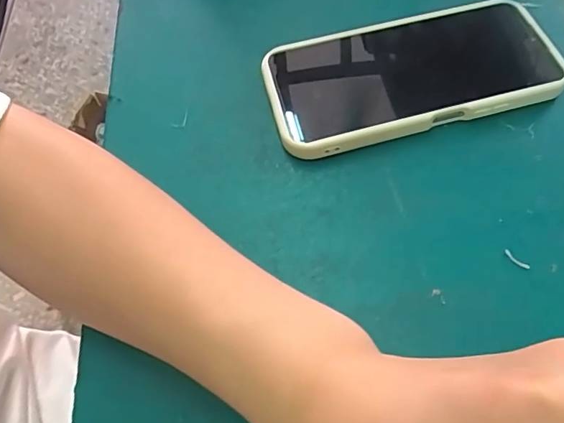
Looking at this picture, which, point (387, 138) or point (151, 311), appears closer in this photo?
point (151, 311)

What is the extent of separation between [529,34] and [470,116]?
2.74 inches

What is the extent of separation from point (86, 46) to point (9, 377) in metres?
1.486

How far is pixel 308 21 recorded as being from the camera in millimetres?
363

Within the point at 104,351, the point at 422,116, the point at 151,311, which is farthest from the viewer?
the point at 422,116

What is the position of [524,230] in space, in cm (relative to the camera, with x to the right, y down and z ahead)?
(11.7, 0.9, 22.4)

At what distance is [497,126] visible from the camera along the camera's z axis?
25.9 centimetres

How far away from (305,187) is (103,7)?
170.8 centimetres

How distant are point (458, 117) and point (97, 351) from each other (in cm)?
20.9

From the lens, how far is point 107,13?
1.674 metres

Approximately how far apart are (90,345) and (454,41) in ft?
0.842

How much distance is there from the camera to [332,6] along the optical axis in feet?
1.157

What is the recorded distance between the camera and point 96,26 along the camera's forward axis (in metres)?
1.655

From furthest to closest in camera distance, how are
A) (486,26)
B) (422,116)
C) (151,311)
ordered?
(486,26) > (422,116) > (151,311)

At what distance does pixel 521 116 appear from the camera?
0.259 meters

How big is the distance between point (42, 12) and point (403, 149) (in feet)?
5.949

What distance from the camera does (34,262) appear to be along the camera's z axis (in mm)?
203

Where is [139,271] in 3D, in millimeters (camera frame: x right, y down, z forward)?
(-50, 21, 179)

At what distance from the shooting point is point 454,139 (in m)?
0.258

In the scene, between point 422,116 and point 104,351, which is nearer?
point 104,351

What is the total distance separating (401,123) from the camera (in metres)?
0.250

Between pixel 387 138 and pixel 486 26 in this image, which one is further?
pixel 486 26

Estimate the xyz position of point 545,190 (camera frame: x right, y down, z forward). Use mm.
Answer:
(134, -11, 234)
